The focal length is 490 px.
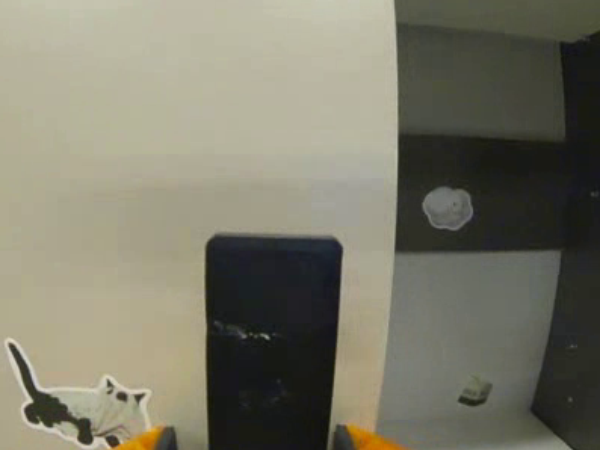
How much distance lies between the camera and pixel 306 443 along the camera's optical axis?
12.0 centimetres

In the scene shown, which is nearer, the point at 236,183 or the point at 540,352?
the point at 236,183

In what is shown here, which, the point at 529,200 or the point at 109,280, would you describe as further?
the point at 529,200

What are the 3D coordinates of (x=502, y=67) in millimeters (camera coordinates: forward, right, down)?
(284, 136, -115)

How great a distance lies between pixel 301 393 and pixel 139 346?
0.059m

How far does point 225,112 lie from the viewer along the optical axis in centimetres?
14.0

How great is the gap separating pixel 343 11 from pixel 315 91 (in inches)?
1.26

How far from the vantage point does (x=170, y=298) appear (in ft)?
0.475

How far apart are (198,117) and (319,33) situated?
4.8 centimetres

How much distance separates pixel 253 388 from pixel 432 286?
0.693ft

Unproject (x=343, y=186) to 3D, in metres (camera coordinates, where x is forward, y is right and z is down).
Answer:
(0.144, 0.013, -0.013)

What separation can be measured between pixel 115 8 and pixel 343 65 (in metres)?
0.078

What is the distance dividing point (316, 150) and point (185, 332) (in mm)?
76

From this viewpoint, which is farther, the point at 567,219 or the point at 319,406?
the point at 567,219

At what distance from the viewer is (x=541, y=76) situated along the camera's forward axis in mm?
283

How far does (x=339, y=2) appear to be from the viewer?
0.453 feet

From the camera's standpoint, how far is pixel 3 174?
0.138 m

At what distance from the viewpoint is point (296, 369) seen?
11.6cm

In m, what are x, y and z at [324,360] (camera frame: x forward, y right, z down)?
(0.117, 0.006, 0.039)

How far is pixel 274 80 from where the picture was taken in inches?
5.50

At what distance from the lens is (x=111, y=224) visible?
0.465ft
